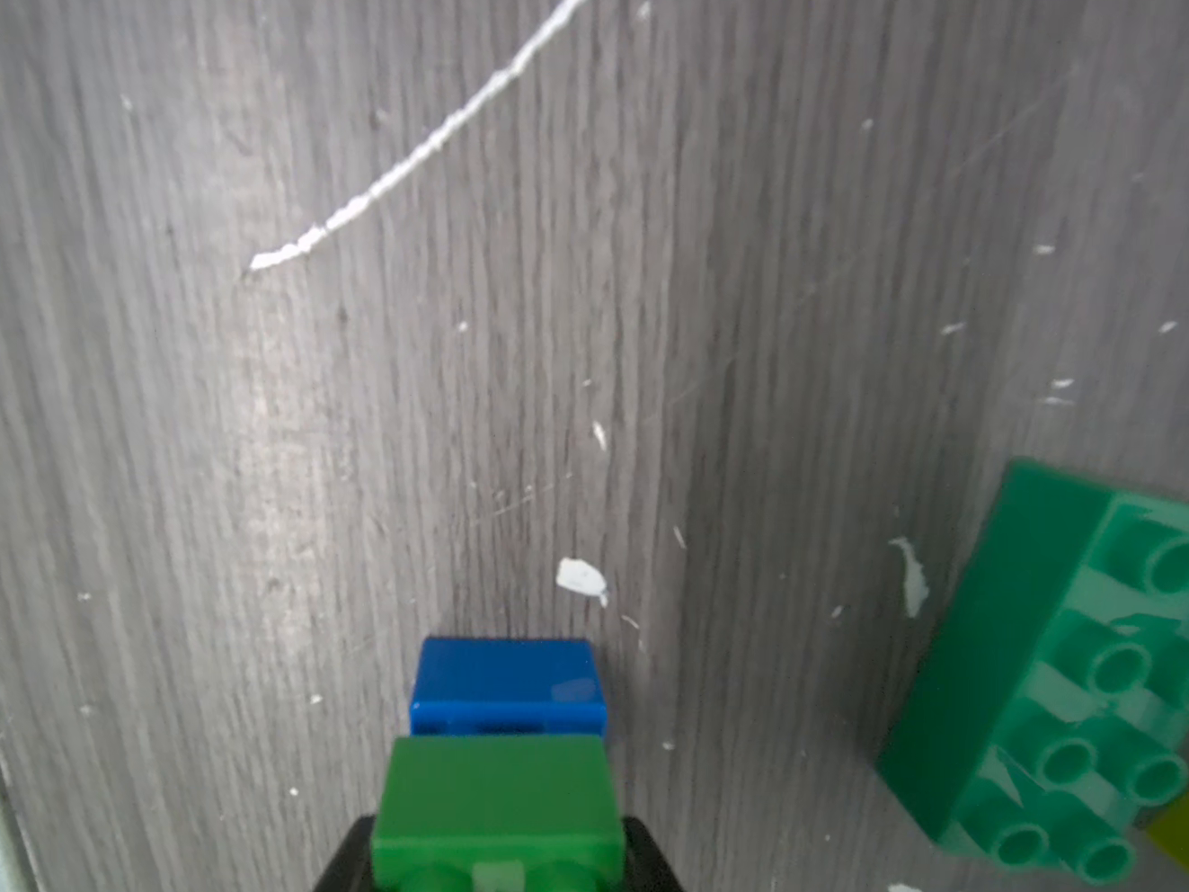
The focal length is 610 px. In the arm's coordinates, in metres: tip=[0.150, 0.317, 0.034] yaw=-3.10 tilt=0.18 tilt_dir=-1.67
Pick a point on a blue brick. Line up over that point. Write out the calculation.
Blue brick: at (491, 686)
Going straight down, the gripper lands at: (516, 847)
Offset right in the image: about -0.004 m
Offset up in the image: about 0.020 m
Image right, in the arm's axes = (cos(yaw), sin(yaw)) = (cos(-3.10), sin(-3.10)) = (-0.999, -0.042)
Image up, in the arm's axes = (-sin(yaw), cos(yaw)) = (0.042, -0.999)
Move = offset right * image right + offset up * image up = -0.004 * (-0.999, -0.042) + 0.020 * (0.042, -0.999) = (0.005, -0.020) m
New position = tip + move = (0.150, 0.317) + (0.005, -0.020) = (0.155, 0.297) m
Distance to move = sqrt(0.005^2 + (-0.020)^2) = 0.021 m
Lined up before the move (within 0.02 m)? 0.021 >= 0.02, so no
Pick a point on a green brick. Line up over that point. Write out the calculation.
Green brick: at (1113, 593)
Going straight down, the gripper lands at: (516, 847)
Offset right in the image: about 0.090 m
Offset up in the image: about 0.037 m
Image right, in the arm's axes = (cos(yaw), sin(yaw)) = (cos(-3.10), sin(-3.10)) = (-0.999, -0.042)
Image up, in the arm's axes = (-sin(yaw), cos(yaw)) = (0.042, -0.999)
Move = offset right * image right + offset up * image up = 0.090 * (-0.999, -0.042) + 0.037 * (0.042, -0.999) = (-0.088, -0.041) m
New position = tip + move = (0.150, 0.317) + (-0.088, -0.041) = (0.062, 0.276) m
Distance to move = sqrt((-0.088)^2 + (-0.041)^2) = 0.097 m
Lined up before the move (within 0.02 m)? 0.097 >= 0.02, so no
